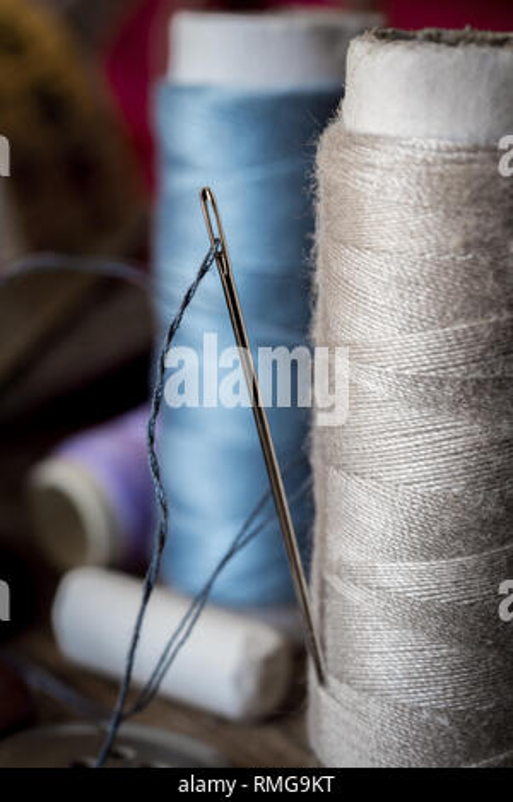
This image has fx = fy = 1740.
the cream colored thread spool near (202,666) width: 1.1 cm.
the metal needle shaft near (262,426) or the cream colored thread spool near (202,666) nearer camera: The metal needle shaft.
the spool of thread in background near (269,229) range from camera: 20.2 cm.
